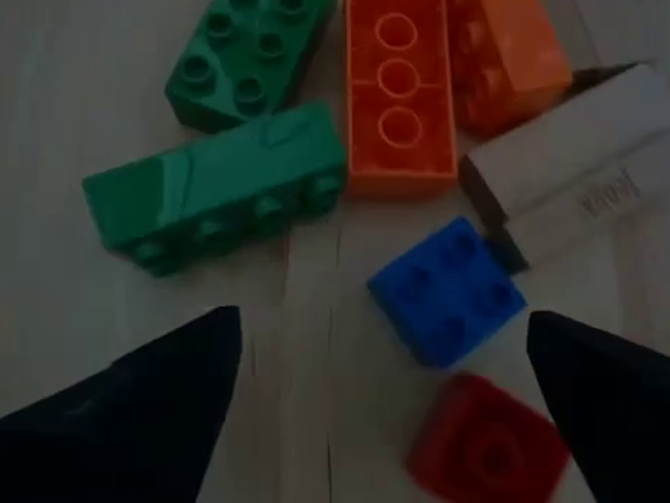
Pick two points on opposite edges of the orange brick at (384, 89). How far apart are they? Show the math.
True size: about 3.1 cm
Edge pixels: (347, 90), (450, 89)
Size in pixels = sqrt((450 - 347)^2 + (90 - 89)^2) = 103 px
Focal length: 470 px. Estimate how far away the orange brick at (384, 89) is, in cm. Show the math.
Depth = focal length * true size / size in pixels = 470 * 3.1 / 103 = 14.1 cm
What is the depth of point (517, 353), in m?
0.149
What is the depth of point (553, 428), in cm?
12.2
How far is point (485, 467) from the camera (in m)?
0.119
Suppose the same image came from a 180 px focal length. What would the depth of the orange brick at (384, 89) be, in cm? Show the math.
Depth = focal length * true size / size in pixels = 180 * 3.1 / 103 = 5.4 cm
